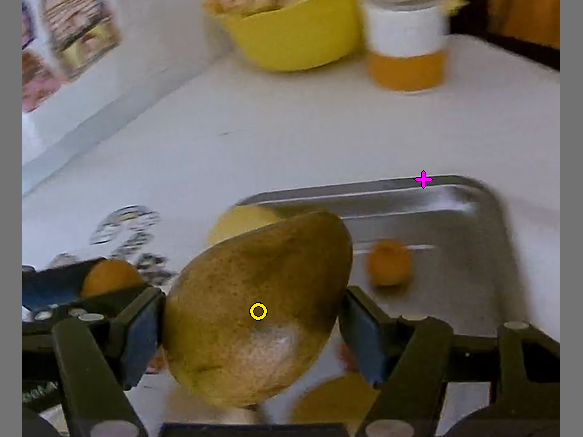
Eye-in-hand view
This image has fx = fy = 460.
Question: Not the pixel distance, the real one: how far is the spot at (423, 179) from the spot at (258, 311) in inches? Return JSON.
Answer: {"answer_in": 9.6}

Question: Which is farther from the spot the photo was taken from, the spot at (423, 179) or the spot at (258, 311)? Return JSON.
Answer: {"answer": "spot at (423, 179)"}

